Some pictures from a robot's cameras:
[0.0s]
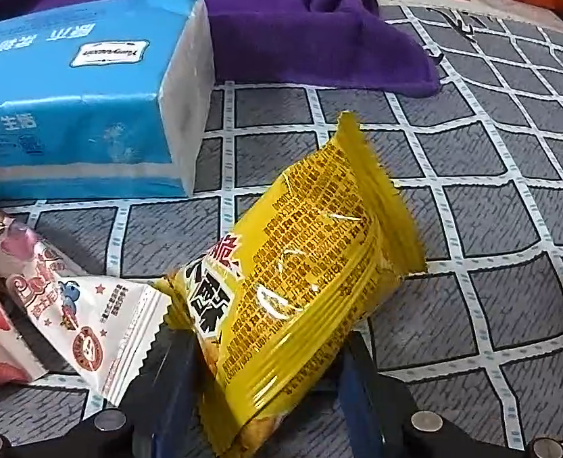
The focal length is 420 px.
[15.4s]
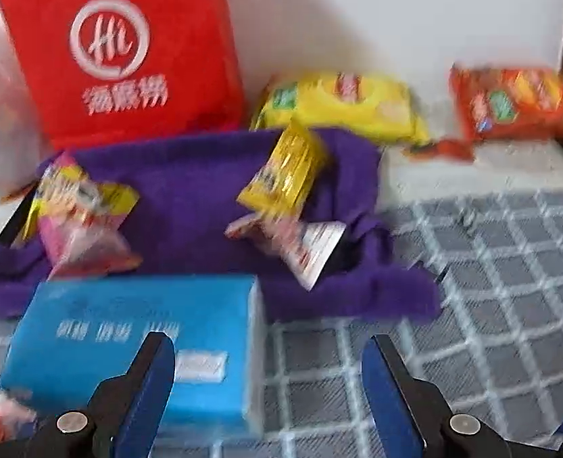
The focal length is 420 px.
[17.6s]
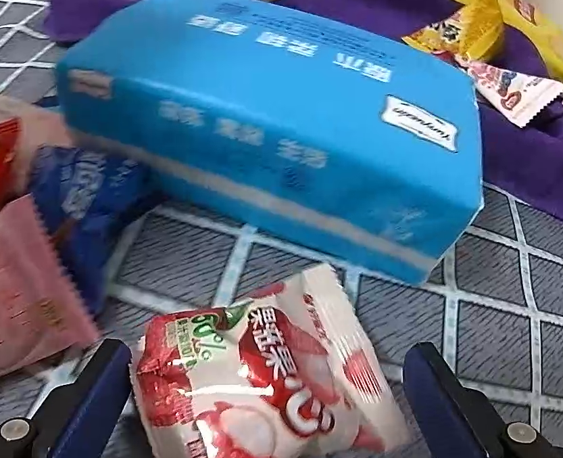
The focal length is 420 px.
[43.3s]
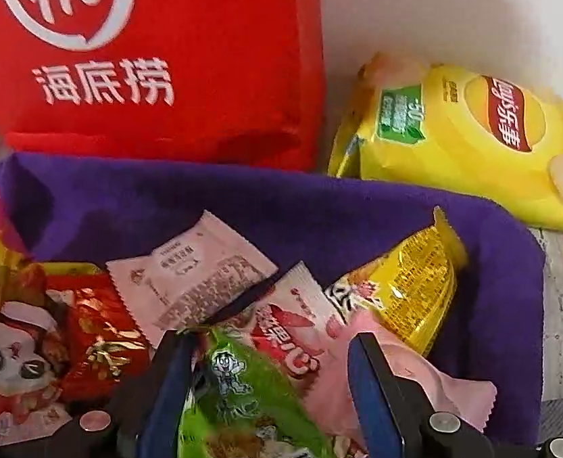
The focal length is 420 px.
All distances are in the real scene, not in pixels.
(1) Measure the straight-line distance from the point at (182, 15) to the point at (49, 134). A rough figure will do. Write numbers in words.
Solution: six inches
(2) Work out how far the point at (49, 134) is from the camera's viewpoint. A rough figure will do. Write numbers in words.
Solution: ten inches
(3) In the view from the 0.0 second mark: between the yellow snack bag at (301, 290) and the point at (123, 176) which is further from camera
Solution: the point at (123, 176)
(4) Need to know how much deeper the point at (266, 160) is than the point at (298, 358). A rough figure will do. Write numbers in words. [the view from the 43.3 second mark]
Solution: two inches
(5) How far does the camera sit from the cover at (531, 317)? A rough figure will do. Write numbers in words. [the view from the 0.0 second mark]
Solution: five inches
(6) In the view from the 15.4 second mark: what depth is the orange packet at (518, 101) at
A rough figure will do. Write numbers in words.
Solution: seventeen inches
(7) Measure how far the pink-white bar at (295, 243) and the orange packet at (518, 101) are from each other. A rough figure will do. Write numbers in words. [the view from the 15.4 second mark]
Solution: fourteen inches
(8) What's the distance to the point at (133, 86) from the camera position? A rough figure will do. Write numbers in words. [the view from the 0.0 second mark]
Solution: five inches
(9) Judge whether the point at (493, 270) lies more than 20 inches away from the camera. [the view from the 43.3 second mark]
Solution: no
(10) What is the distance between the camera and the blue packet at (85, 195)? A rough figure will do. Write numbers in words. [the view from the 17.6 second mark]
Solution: five inches
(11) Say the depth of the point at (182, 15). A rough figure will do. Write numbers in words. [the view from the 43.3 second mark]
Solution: six inches
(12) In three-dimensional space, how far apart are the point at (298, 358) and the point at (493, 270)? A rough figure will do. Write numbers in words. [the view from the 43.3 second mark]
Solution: four inches
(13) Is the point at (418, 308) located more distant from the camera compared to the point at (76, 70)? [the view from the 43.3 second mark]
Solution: no
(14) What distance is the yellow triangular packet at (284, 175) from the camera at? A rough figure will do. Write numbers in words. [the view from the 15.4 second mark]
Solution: fourteen inches
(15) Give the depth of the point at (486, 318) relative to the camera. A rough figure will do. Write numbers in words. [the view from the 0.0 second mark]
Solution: five inches
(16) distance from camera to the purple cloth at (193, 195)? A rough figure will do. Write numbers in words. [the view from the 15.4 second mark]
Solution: sixteen inches
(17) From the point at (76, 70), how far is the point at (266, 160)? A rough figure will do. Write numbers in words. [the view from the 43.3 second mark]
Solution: five inches
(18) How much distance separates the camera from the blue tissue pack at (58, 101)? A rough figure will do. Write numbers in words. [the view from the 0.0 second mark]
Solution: five inches
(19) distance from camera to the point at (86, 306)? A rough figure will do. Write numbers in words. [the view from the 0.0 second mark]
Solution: four inches
